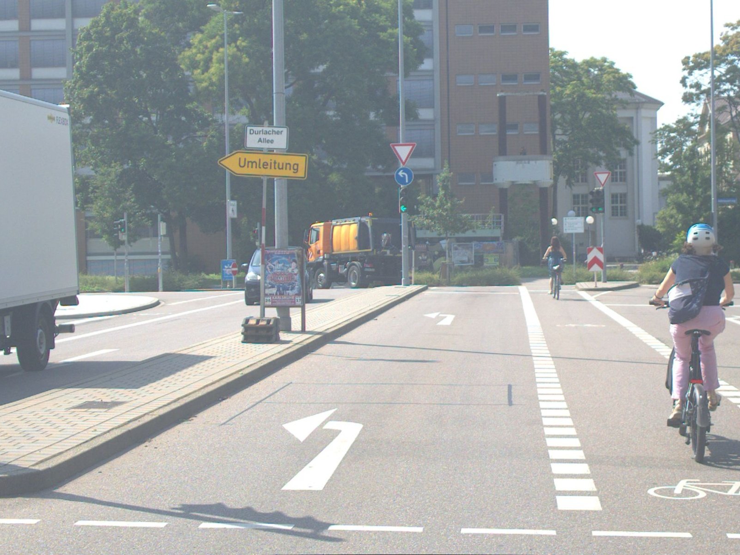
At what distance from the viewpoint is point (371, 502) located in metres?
9.44

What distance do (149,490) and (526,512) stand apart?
235 centimetres

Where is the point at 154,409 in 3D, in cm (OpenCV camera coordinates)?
(-180, 109, 1324)

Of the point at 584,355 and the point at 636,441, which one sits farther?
the point at 584,355

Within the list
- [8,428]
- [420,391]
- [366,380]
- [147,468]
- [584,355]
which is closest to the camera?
[147,468]

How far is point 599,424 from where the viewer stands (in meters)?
13.4

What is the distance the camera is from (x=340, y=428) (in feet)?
42.6

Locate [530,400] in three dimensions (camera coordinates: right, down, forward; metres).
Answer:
(1.53, 1.17, 15.10)

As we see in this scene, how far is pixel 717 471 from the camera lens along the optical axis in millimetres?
10557

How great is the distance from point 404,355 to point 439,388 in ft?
16.1

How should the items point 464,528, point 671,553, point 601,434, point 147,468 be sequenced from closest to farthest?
point 671,553 → point 464,528 → point 147,468 → point 601,434

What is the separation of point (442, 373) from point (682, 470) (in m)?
8.09

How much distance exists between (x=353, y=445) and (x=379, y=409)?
89.9 inches

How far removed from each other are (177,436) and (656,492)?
4.22 metres

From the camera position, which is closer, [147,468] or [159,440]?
[147,468]

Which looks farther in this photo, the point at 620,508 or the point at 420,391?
the point at 420,391

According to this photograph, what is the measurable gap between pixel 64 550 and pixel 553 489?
10.6ft

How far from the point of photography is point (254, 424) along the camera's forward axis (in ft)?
43.6

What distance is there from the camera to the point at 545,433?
1256 centimetres

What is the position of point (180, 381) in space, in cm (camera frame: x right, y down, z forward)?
(-188, 103, 1577)

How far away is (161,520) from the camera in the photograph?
8791 millimetres

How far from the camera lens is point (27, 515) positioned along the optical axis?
29.6 ft

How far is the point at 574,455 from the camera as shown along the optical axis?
1137 cm
